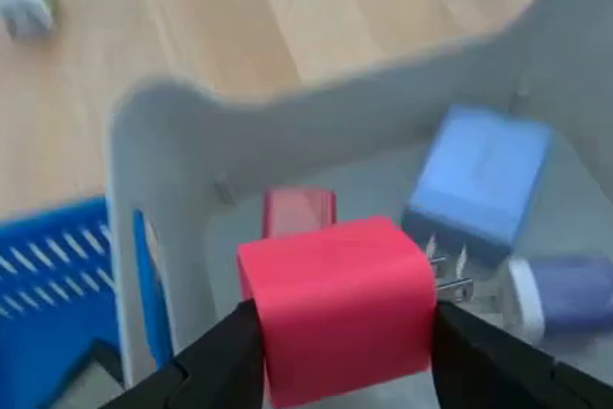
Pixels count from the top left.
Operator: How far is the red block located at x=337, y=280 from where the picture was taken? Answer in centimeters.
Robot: Depth: 9.7 cm.
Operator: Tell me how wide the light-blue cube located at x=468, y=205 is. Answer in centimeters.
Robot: Maybe 4.1 cm.
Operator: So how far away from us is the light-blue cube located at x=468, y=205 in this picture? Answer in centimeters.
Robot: 18.4 cm.
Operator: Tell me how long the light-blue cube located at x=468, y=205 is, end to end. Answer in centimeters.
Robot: 6.2 cm end to end.
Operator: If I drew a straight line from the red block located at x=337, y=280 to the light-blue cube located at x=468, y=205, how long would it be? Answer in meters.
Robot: About 0.107 m apart.
